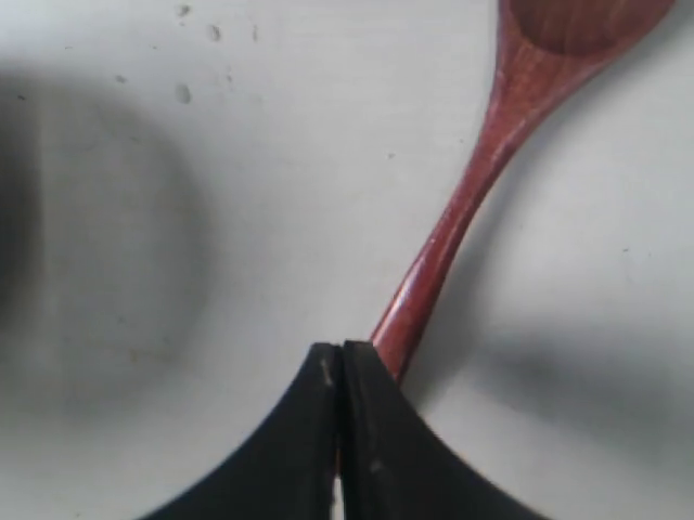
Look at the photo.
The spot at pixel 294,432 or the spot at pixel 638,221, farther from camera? the spot at pixel 638,221
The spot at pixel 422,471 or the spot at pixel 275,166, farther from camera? the spot at pixel 275,166
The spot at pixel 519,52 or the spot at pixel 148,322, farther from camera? the spot at pixel 148,322
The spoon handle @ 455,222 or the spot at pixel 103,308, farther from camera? the spot at pixel 103,308
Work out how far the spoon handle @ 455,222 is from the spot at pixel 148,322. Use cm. 10.0 centimeters
